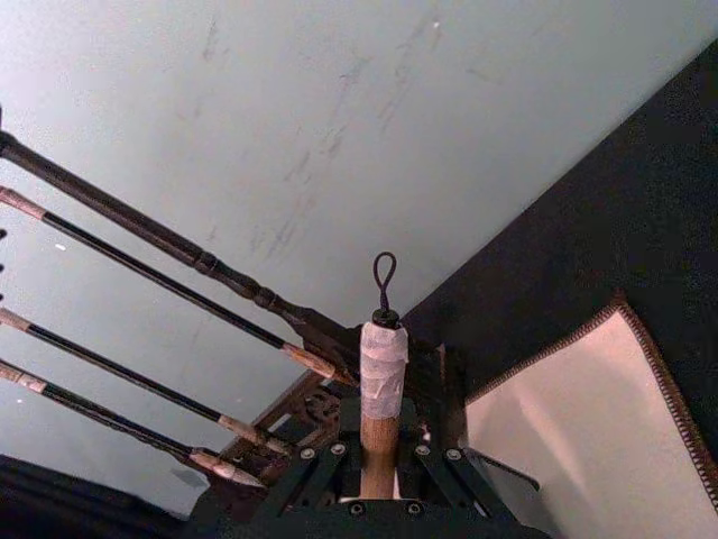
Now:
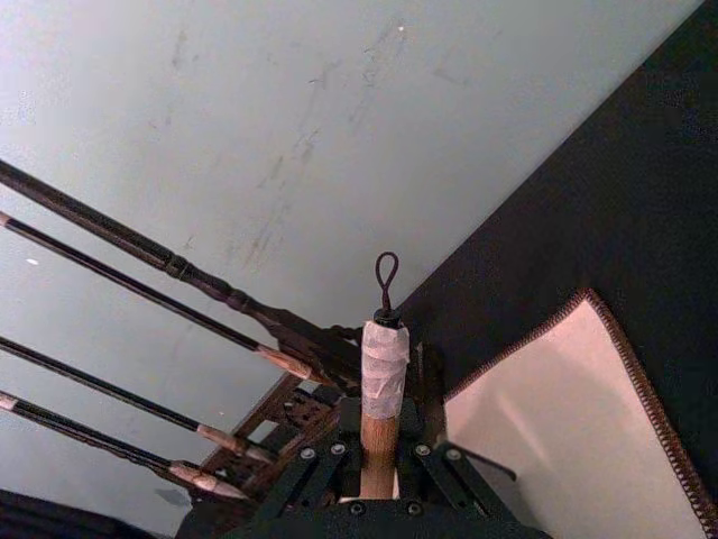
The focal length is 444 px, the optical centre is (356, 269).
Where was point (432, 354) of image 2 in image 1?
[454, 355]
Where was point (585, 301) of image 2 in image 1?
[617, 313]
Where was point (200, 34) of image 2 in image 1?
[231, 26]
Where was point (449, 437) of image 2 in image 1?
[470, 442]
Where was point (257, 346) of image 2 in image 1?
[282, 344]
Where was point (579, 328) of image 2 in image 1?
[610, 340]
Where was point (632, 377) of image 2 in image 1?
[663, 391]
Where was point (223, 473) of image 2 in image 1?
[241, 461]
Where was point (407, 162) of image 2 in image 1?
[435, 160]
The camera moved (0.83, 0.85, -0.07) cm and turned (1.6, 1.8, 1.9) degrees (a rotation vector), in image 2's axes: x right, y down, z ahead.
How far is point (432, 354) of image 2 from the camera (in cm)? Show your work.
In image 1: (454, 355)
Lens distortion: small
With the camera's turn undone = (454, 355) rotated by (-1.6, -1.8, -1.9) degrees = (443, 364)
Disparity in x = 443 - 432 = 11 px
Pixels from centre = 443 - 356 = 87 px
Depth = (focal length × move right - pixels from centre × move ahead) / disparity = (444 × 0.83 - 87 × (-0.07)) / 11 = (368.52 - (-6.09)) / 11 = 374.61 / 11 = 34.1 cm
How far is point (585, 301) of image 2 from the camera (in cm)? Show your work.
In image 1: (617, 313)
Lens distortion: small
With the camera's turn undone = (617, 313) rotated by (-1.6, -1.8, -1.9) degrees = (601, 316)
Disparity in x = 601 - 585 = 16 px
Pixels from centre = 601 - 356 = 245 px
Depth = (focal length × move right - pixels from centre × move ahead) / disparity = (444 × 0.83 - 245 × (-0.07)) / 16 = (368.52 - (-17.15)) / 16 = 385.67 / 16 = 24.1 cm
